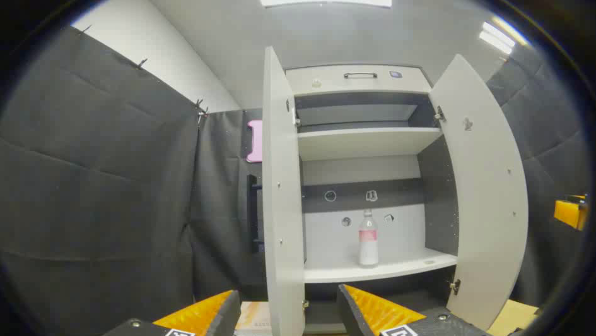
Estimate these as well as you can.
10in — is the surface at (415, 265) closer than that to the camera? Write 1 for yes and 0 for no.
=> 0
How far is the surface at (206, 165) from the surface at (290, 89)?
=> about 32.9in
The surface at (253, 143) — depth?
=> about 49.6in
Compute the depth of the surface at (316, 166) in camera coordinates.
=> about 34.4in
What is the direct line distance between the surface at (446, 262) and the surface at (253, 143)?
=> about 48.1in
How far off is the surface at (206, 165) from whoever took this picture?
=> about 46.1in
